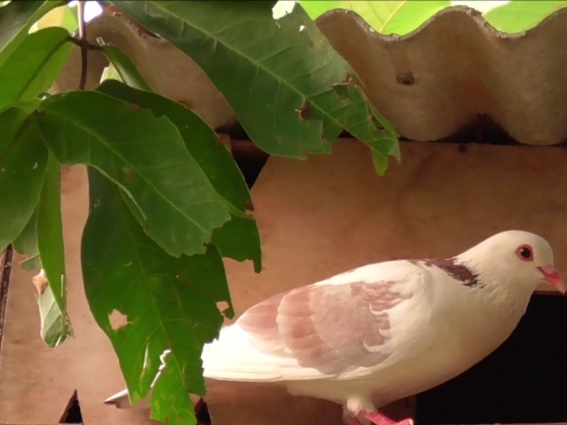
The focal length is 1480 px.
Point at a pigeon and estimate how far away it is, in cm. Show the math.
Position in the image: (383, 328)
Endpoints: (111, 404), (560, 275)
Apparent size = √((560 − 111)² + (404 − 275)²) = 467 px
Actual size ≈ 33.5 cm
Depth = focal length × actual size ÷ apparent size = 1480 × 33.5 ÷ 467 = 106.2 cm
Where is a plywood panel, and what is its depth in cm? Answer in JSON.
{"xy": [316, 248], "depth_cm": 118.7}
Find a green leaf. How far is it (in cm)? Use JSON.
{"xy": [151, 302], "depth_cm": 87.1}
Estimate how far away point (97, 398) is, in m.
1.14
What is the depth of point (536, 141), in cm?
117.3
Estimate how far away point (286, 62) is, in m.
0.86
